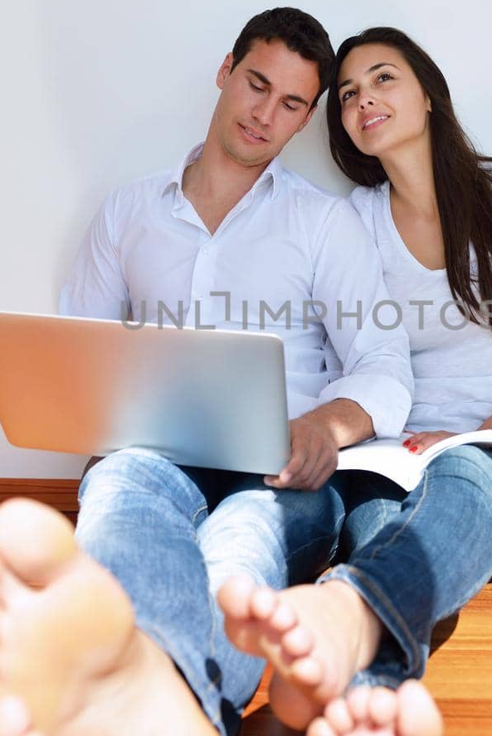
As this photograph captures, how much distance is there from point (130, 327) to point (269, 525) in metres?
0.33

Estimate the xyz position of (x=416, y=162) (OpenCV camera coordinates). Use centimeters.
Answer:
(35, -42, 197)

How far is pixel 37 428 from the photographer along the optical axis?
1537 mm

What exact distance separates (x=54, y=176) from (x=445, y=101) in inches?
38.4

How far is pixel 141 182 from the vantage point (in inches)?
80.8

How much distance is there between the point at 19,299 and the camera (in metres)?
2.44

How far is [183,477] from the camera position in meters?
1.48

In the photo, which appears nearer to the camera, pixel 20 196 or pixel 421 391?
pixel 421 391

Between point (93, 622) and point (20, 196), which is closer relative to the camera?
point (93, 622)

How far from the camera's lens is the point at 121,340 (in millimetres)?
1299

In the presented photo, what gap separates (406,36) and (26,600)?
1.61 metres

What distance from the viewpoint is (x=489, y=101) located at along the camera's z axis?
7.32 ft

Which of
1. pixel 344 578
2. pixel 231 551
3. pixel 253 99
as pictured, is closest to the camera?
pixel 344 578

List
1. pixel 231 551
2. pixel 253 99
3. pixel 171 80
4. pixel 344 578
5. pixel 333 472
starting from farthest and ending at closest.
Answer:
pixel 171 80, pixel 253 99, pixel 333 472, pixel 231 551, pixel 344 578

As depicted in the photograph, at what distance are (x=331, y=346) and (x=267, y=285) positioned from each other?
184 mm

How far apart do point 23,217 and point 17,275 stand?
5.6 inches

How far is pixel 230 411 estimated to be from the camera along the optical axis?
1.33 meters

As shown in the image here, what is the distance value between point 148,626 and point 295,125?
1249mm

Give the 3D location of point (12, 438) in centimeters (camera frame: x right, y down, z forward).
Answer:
(-37, 11, 159)

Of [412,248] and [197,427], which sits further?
[412,248]

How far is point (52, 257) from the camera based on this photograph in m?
2.40

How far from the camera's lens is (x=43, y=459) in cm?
248

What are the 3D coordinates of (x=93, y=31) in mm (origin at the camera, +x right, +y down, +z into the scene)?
(-368, -813, 2350)
